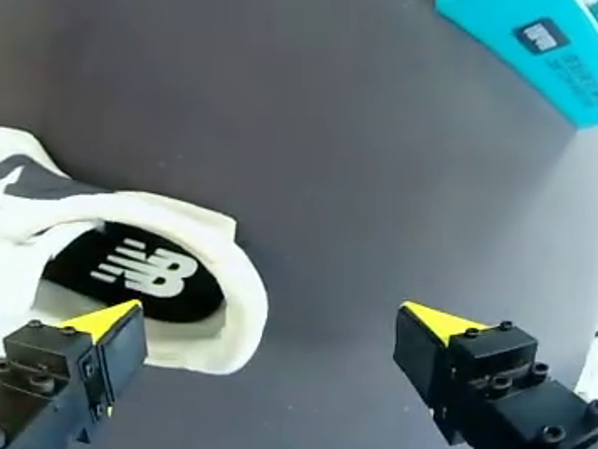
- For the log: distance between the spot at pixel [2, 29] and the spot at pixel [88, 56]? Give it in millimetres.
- 83 millimetres
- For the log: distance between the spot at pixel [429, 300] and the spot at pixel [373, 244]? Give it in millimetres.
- 91 millimetres
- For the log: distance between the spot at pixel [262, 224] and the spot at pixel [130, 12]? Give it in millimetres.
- 185 millimetres
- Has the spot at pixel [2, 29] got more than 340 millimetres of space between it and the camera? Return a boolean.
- false
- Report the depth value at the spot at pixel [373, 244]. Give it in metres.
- 0.290 metres
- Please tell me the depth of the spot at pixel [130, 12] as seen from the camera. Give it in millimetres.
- 199 millimetres
